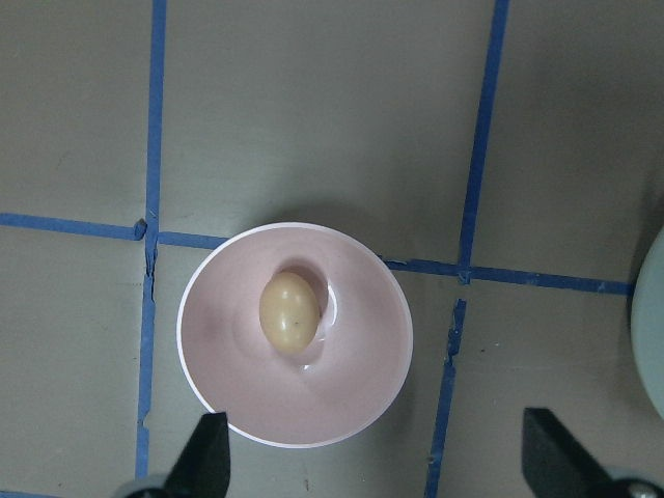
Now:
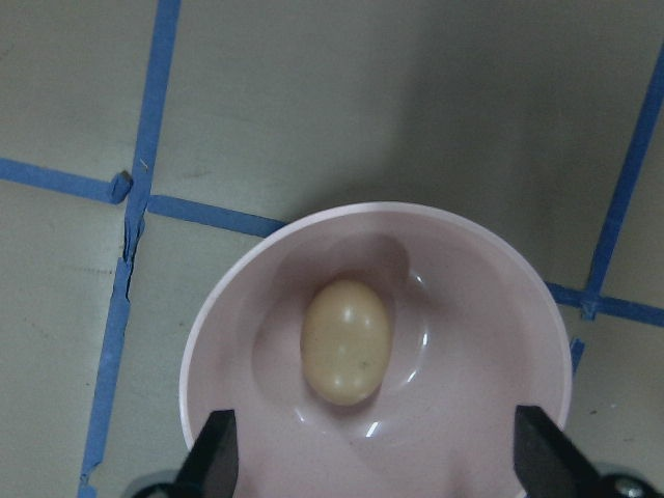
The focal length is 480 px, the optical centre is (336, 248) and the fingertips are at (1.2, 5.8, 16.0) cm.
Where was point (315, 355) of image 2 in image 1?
[266, 321]
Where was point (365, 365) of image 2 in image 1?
[297, 324]
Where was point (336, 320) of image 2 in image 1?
[278, 298]
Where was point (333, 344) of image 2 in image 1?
[276, 313]
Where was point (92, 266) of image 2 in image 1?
[129, 281]
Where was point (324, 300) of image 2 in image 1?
[270, 286]
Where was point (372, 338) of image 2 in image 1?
[301, 306]
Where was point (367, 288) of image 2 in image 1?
[297, 276]
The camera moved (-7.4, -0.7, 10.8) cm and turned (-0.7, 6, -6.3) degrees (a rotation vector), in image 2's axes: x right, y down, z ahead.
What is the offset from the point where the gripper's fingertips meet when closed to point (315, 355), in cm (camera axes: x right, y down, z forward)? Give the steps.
Same point in image 1: (266, 321)
Lens distortion: small
Corrected for the turn = (266, 321) rotated by (0.7, -6, 6.3) degrees = (206, 305)
Disparity in x = 206 - 315 = -109 px
Pixels from centre = 206 - 336 = -130 px
Depth = (focal length × move right - pixels from centre × move ahead) / disparity = (480 × (-7.4) - (-130) × 10.8) / (-109) = (-3552 - (-1404)) / (-109) = -2148 / (-109) = 19.7 cm
Right of the camera = (x - centre x) × depth / focal length = (315 - 336) × 19.7 / 480 = -0.9 cm
Down from the camera = (y - centre y) × depth / focal length = (355 - 248) × 19.7 / 480 = 4.4 cm
From the fingertips = (right, down, depth) - fingertips = (-0.9, 4.4, 19.7) - (1.2, 5.8, 16.0) = (-2.1, -1.4, 3.7) cm
Is that point where the fingertips would close? no
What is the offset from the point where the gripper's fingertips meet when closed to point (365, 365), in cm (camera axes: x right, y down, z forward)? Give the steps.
Same point in image 1: (297, 324)
Lens distortion: small
Corrected for the turn = (297, 324) rotated by (0.7, -6, 6.3) degrees = (238, 312)
Disparity in x = 238 - 365 = -127 px
Pixels from centre = 238 - 336 = -98 px
Depth = (focal length × move right - pixels from centre × move ahead) / disparity = (480 × (-7.4) - (-98) × 10.8) / (-127) = (-3552 - (-1058.4)) / (-127) = -2493.6 / (-127) = 19.6 cm
Right of the camera = (x - centre x) × depth / focal length = (365 - 336) × 19.6 / 480 = 1.2 cm
Down from the camera = (y - centre y) × depth / focal length = (365 - 248) × 19.6 / 480 = 4.8 cm
From the fingertips = (right, down, depth) - fingertips = (1.2, 4.8, 19.6) - (1.2, 5.8, 16.0) = (0.0, -1.0, 3.6) cm
Is that point where the fingertips would close? no
